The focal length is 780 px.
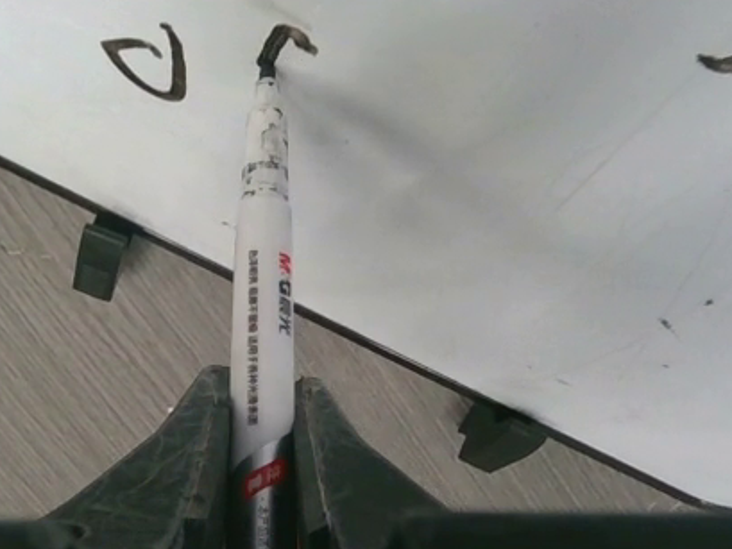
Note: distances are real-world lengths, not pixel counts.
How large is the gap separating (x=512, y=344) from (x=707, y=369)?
0.047 metres

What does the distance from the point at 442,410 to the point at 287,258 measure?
6.39 inches

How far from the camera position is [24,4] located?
16.3 cm

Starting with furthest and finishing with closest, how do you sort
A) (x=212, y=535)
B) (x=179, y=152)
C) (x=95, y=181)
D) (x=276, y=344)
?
(x=95, y=181) → (x=179, y=152) → (x=276, y=344) → (x=212, y=535)

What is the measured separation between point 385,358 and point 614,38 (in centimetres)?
14.3

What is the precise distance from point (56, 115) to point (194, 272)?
8.2 centimetres

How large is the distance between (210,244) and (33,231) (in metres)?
0.075

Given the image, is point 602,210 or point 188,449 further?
point 602,210

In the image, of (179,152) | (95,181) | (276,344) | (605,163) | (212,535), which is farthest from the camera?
(95,181)

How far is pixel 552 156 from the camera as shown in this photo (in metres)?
0.151

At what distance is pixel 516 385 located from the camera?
0.236m

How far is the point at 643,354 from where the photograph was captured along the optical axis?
198 mm

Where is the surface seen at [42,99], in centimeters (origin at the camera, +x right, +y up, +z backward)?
(-8.3, 4.5, -19.2)

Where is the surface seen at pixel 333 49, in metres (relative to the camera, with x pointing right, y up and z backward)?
(-0.006, 0.042, -0.146)

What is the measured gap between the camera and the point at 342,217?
0.191m

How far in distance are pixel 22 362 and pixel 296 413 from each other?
0.610 feet

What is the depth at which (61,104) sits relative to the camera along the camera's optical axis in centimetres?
19.1

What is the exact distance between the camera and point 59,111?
0.193 metres

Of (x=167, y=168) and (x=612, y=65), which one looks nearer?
(x=612, y=65)

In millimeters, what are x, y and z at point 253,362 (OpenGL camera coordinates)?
(-18, -14, -120)

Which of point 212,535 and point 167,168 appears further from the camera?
point 167,168

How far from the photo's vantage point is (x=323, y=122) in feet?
0.538

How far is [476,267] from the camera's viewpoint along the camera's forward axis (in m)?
0.191
